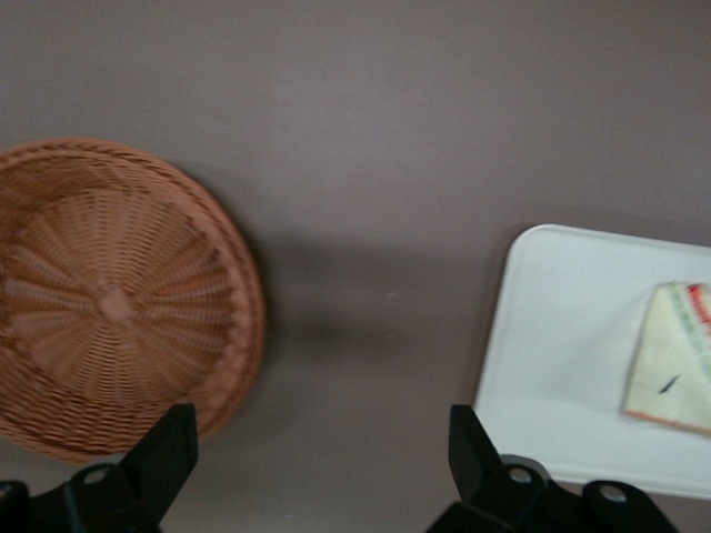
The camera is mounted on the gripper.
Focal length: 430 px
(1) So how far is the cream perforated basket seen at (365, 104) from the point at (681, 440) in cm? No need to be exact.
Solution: Can't see any cream perforated basket
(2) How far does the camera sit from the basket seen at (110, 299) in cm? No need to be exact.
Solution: 40
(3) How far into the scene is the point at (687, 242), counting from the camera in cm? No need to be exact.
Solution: 42
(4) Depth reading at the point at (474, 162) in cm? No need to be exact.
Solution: 40
